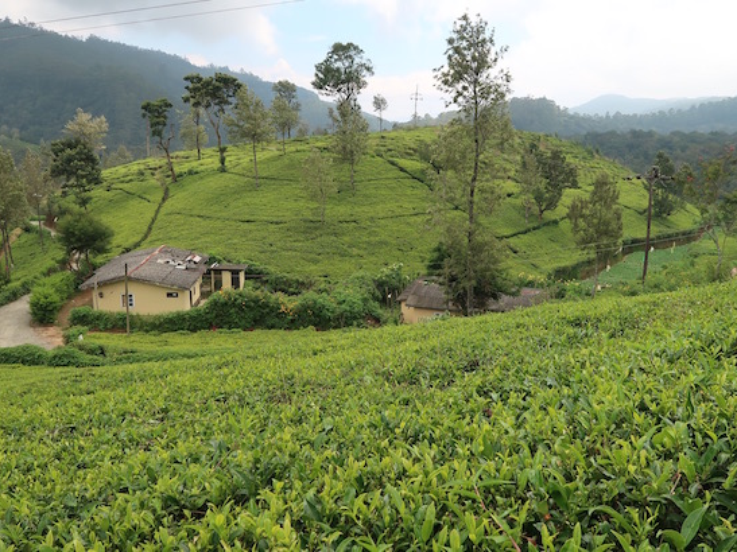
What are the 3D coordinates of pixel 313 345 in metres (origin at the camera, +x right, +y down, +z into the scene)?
(-1.28, 1.63, 11.57)

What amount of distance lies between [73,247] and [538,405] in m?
41.4

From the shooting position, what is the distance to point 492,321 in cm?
1088

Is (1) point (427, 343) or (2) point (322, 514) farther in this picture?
(1) point (427, 343)

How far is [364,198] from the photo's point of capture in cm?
5224

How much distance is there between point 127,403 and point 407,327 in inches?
263

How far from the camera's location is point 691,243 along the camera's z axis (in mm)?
54067

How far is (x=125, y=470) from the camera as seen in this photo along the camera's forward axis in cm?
418

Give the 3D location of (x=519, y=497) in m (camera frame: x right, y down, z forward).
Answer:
(0.84, 1.23, 2.67)

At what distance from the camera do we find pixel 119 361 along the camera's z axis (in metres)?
22.1

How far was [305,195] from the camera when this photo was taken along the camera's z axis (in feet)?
171

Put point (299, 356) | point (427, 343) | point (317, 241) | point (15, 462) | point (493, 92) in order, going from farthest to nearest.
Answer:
1. point (317, 241)
2. point (493, 92)
3. point (299, 356)
4. point (427, 343)
5. point (15, 462)

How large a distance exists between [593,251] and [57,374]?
39.1 meters

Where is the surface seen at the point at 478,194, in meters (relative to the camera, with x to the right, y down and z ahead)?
(5.52, -4.06, 24.02)

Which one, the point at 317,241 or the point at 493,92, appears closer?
the point at 493,92

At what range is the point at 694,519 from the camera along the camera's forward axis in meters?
2.10

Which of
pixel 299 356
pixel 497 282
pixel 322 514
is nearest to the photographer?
pixel 322 514

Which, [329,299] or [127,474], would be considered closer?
[127,474]

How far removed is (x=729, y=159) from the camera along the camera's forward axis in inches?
1274

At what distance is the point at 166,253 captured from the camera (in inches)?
1432

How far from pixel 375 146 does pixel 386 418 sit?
2690 inches

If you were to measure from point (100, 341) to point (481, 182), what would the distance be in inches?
822

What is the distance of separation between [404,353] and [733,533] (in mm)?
5830
